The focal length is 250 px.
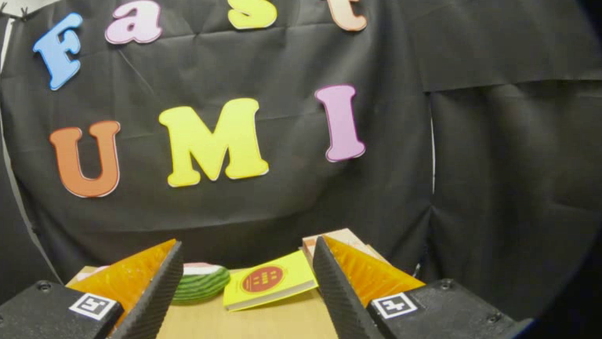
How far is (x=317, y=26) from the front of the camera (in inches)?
30.59

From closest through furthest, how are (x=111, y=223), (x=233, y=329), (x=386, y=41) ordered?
(x=233, y=329) → (x=111, y=223) → (x=386, y=41)

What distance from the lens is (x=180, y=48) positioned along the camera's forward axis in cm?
65.4

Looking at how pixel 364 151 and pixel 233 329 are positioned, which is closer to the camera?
pixel 233 329

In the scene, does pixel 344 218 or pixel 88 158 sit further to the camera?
pixel 344 218

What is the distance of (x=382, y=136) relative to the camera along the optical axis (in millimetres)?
941

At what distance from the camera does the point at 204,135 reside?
739 mm

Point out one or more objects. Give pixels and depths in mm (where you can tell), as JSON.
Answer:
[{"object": "green striped watermelon-slice toy", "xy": [201, 283], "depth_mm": 587}, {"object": "light wooden tabletop", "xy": [241, 336]}]

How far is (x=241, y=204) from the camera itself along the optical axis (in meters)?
0.812

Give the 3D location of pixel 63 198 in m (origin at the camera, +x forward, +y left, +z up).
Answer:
(0.592, 0.817, -0.155)

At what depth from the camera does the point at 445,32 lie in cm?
78.0

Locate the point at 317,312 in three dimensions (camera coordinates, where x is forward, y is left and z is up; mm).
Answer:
(598, -73, -460)

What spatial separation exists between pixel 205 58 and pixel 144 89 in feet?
0.762

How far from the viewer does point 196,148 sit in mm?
738

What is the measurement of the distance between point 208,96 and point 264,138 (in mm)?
235

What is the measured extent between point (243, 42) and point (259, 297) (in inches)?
34.78

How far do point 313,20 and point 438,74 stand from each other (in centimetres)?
59.5

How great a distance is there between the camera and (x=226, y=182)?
30.94 inches
